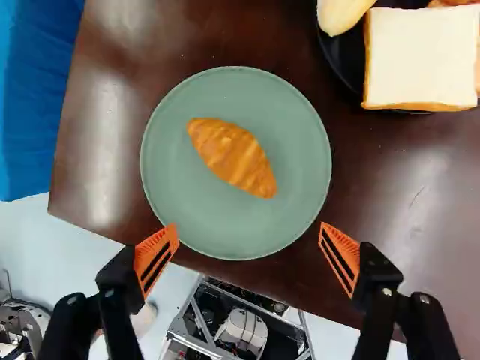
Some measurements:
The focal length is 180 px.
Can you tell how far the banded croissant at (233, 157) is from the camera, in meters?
0.210 meters.
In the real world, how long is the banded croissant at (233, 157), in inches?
It comes to about 4.9 inches.
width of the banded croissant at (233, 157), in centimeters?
I'd put it at 6.5 centimeters.
